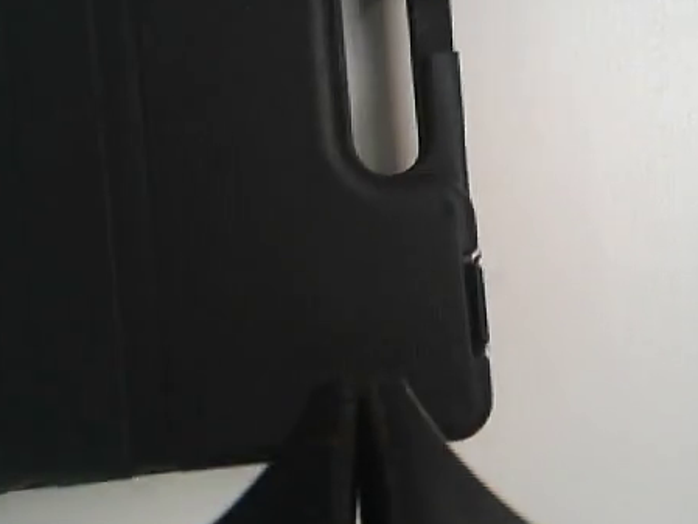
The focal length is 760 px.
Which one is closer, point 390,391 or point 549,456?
point 390,391

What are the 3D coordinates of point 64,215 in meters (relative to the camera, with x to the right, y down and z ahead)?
(-0.081, -0.013, 0.218)

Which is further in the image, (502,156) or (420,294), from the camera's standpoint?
(502,156)

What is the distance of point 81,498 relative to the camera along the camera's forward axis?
280 mm

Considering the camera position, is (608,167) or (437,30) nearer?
(437,30)

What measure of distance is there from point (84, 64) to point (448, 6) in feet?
0.355

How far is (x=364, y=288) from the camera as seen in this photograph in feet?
0.753

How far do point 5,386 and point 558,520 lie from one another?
0.200 meters

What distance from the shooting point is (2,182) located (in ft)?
0.712

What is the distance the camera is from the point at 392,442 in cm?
9.4

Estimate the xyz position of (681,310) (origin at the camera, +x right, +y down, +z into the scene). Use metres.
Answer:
(0.125, 0.018, 0.289)

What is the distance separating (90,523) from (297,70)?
0.588ft

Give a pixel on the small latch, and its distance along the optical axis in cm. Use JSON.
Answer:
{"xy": [476, 303], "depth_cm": 23.4}

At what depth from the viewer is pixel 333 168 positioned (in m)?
0.227

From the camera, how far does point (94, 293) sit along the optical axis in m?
0.219

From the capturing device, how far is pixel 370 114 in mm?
283

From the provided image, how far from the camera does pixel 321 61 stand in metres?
0.226

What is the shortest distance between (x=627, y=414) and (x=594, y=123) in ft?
0.360
